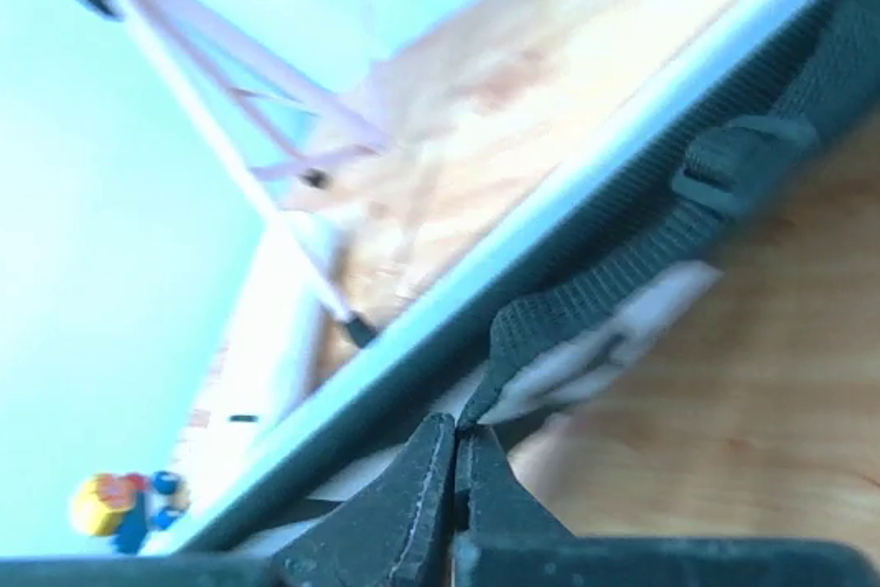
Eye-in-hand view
The Euclidean distance from the gripper fingertips to the black webbing strap is 126 millimeters.
